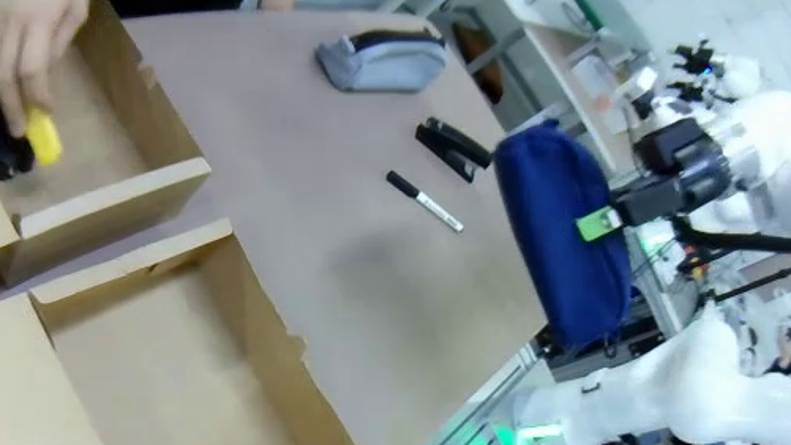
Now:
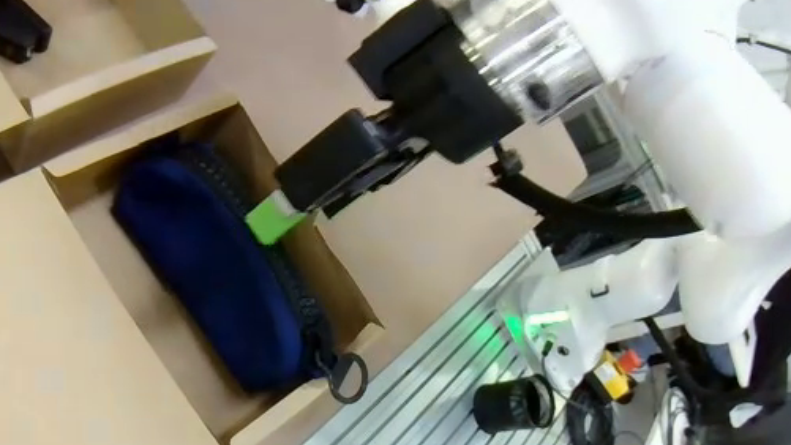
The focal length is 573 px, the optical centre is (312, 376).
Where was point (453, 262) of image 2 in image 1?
[443, 384]
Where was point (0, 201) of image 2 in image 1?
out of view
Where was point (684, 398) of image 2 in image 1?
out of view
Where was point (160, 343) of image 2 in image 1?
out of view
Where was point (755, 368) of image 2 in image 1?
out of view
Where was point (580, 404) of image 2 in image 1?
out of view
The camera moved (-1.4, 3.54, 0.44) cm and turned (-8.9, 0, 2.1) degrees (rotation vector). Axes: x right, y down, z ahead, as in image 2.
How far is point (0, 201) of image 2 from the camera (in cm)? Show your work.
Same point in image 1: out of view, so can't triangulate
Depth ≈ 31.9 cm
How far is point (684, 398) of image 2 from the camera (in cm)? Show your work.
Same point in image 1: out of view, so can't triangulate
Depth ≈ 113.6 cm
